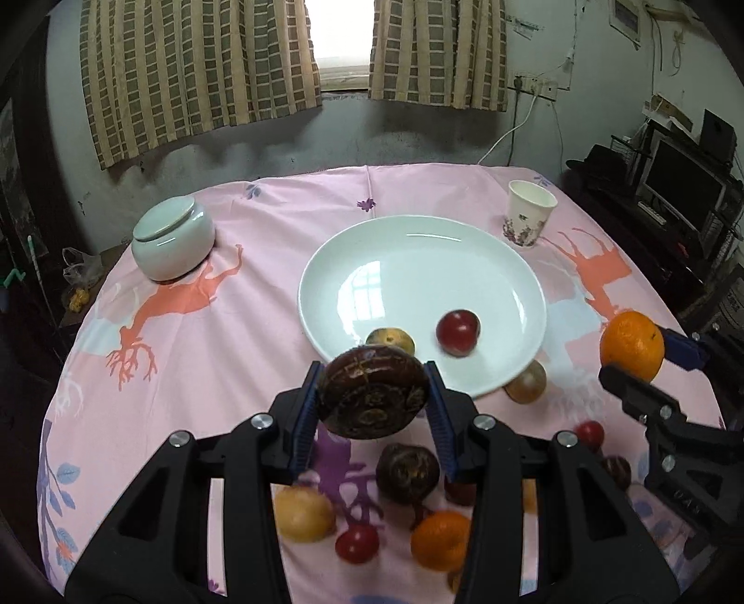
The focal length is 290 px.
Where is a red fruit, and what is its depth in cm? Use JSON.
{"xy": [458, 332], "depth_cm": 23.0}
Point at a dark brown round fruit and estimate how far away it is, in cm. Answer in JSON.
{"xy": [373, 393], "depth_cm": 9.0}
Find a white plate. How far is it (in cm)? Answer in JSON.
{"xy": [502, 259], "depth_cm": 32.2}
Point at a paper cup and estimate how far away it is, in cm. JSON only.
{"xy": [528, 218], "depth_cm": 32.2}
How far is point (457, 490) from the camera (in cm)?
15.2
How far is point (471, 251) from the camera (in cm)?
34.5
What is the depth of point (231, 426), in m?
0.20
